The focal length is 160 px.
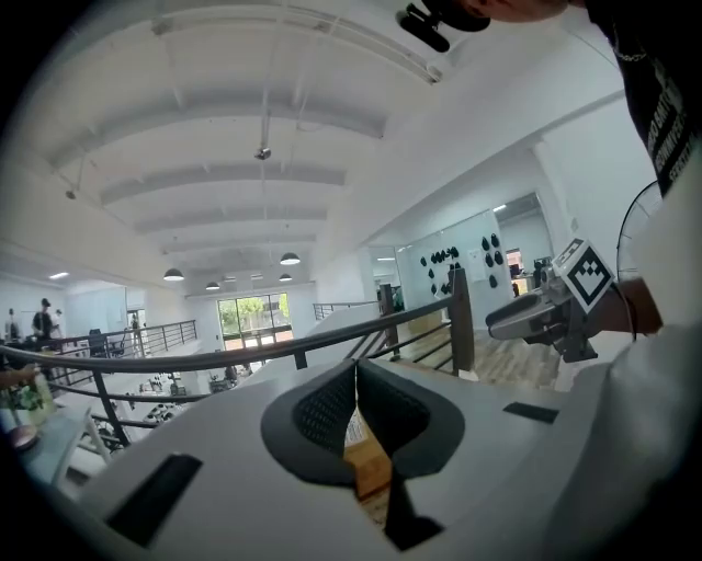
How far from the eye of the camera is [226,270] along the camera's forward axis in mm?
5223

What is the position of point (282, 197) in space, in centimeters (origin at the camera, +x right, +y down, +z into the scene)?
(-171.2, -199.3, 362.5)

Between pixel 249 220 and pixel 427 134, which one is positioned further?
pixel 249 220

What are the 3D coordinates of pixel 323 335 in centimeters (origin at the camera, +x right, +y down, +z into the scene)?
(-16.9, 32.4, 90.8)

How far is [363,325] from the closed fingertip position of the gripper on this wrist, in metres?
0.941

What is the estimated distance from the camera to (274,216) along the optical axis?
162.47 inches

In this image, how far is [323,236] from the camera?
16.943 feet

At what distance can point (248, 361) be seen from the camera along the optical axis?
27.99 inches

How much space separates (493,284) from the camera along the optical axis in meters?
2.670

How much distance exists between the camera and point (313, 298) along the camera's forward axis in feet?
20.962

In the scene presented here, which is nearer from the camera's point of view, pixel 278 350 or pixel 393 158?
pixel 278 350

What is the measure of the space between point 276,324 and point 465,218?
6820 mm

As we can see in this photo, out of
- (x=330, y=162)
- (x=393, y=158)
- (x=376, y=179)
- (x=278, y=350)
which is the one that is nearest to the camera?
(x=278, y=350)

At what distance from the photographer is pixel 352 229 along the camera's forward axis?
3.478 m

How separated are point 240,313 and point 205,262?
2315mm

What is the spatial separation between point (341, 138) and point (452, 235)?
9.825 ft

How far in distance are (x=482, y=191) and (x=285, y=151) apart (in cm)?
321.0

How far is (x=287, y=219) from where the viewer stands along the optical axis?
428.9cm

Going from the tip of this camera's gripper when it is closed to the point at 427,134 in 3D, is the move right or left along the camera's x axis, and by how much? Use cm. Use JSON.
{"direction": "right", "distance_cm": 89.9}

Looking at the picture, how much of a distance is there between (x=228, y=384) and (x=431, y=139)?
959.9 centimetres

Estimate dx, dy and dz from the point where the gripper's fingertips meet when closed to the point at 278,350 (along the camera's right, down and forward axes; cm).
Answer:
(-39.7, 31.7, 67.2)

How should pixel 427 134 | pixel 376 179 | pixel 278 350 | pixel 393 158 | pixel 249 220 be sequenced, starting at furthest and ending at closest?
pixel 249 220 → pixel 376 179 → pixel 393 158 → pixel 427 134 → pixel 278 350

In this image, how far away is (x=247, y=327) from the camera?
552.3 centimetres

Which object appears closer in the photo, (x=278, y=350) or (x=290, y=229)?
(x=278, y=350)

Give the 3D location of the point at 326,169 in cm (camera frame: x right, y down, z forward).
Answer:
(-55.5, -232.3, 309.2)

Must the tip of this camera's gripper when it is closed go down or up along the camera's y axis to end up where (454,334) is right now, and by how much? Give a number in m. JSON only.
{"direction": "down", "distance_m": 0.499}

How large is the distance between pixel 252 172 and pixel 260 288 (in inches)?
164.30
